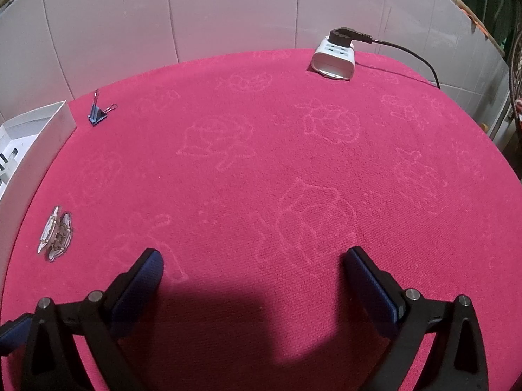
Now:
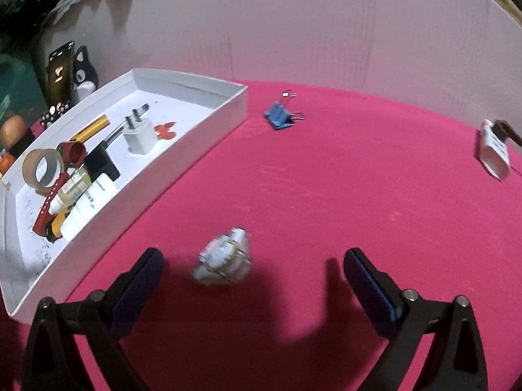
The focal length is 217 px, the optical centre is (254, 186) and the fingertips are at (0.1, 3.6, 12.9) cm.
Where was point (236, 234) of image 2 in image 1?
[55, 210]
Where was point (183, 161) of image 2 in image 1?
[32, 177]
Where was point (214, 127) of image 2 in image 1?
[48, 143]
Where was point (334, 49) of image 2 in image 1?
[140, 37]
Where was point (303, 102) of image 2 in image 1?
[118, 94]
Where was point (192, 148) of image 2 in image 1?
[35, 165]
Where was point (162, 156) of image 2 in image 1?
[14, 176]
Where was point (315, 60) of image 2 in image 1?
[128, 53]
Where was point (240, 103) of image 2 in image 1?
[65, 116]
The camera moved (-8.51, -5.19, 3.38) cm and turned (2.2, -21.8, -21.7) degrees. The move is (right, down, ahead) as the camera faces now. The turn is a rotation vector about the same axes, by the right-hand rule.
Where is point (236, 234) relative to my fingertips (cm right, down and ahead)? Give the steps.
Match in image 1: (55, 210)
Lens distortion: too large to triangulate
Depth by eye ~ 12.5 cm
Right of the camera = (x - centre x) * depth / focal length = (236 - 254) * 12.5 / 217 = -1.0 cm
Down from the camera = (y - centre y) * depth / focal length = (234 - 186) * 12.5 / 217 = 2.8 cm
From the fingertips = (right, down, depth) - fingertips = (-1.0, 2.8, 12.5) - (0.1, 3.6, 12.9) = (-1.1, -0.8, -0.4) cm
Would the fingertips close on that exact spot? yes
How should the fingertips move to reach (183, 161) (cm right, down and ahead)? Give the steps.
Match in image 1: (32, 177)
Lens distortion: too large to triangulate
Depth by eye ~ 16.6 cm
Right of the camera ~ -5.6 cm
Down from the camera ~ -1.9 cm
From the fingertips = (right, down, depth) - fingertips = (-5.6, -1.9, 16.6) - (0.1, 3.6, 12.9) = (-5.7, -5.5, 3.7) cm
Would the fingertips close on that exact spot? no
